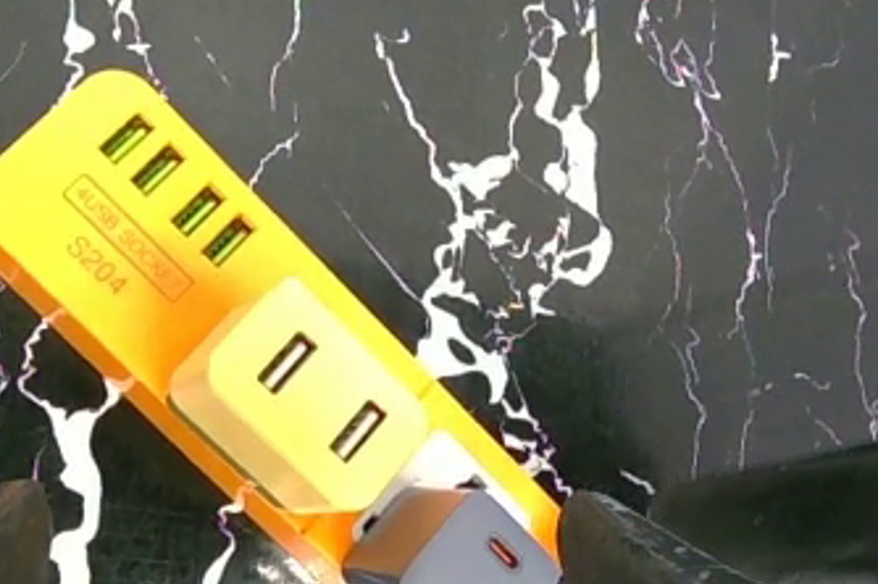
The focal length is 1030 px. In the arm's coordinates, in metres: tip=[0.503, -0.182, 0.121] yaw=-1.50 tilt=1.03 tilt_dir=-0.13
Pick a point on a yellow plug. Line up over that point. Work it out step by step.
Yellow plug: at (282, 388)
Spot straight below the gripper: (167, 523)
Error right in the image ≈ 0.006 m
Error up in the image ≈ 0.025 m
Image right, in the arm's axes = (cos(yaw), sin(yaw)) = (cos(-1.50), sin(-1.50)) = (0.071, -0.997)
Image up, in the arm's axes = (-sin(yaw), cos(yaw)) = (0.997, 0.071)
Move = error right * image right + error up * image up = 0.006 * (0.071, -0.997) + 0.025 * (0.997, 0.071) = (0.025, -0.004) m
Target = tip + move = (0.503, -0.182) + (0.025, -0.004) = (0.528, -0.186) m
Distance to move = sqrt(0.025^2 + (-0.004)^2) = 0.025 m
Lined up before the move (within 0.02 m)? 0.025 >= 0.02, so no
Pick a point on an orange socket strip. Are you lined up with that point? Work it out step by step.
Orange socket strip: at (114, 217)
Spot straight below the gripper: (167, 523)
Error right in the image ≈ -0.019 m
Error up in the image ≈ 0.066 m
Image right, in the arm's axes = (cos(yaw), sin(yaw)) = (cos(-1.50), sin(-1.50)) = (0.071, -0.997)
Image up, in the arm's axes = (-sin(yaw), cos(yaw)) = (0.997, 0.071)
Move = error right * image right + error up * image up = -0.019 * (0.071, -0.997) + 0.066 * (0.997, 0.071) = (0.064, 0.024) m
Target = tip + move = (0.503, -0.182) + (0.064, 0.024) = (0.567, -0.158) m
Distance to move = sqrt(0.064^2 + 0.024^2) = 0.068 m
Lined up (within 0.02 m)? 0.068 >= 0.02, so no
